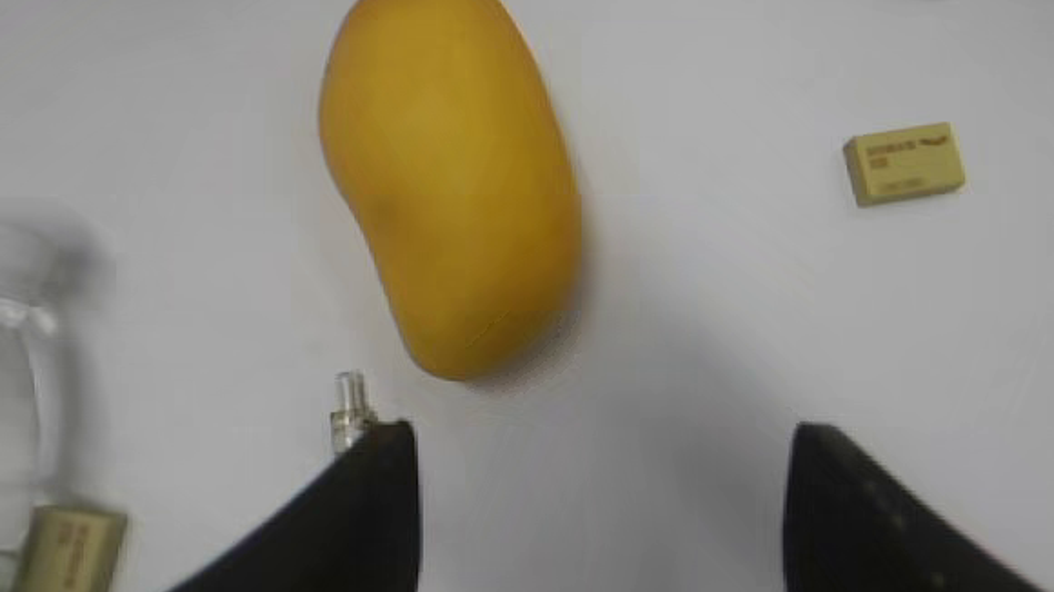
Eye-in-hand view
Q: Does the right half of the photo contain less or more of the yellow eraser at pixel column 898, row 164 than the left half?
A: more
Q: Is this statement false or true: the yellow eraser at pixel column 898, row 164 is larger than the mango at pixel column 446, row 153 in real life?
A: false
Q: To make space for a caption beside the yellow eraser at pixel column 898, row 164, away from the mango at pixel column 446, row 153, should the image be padded on the left or right edge?
A: right
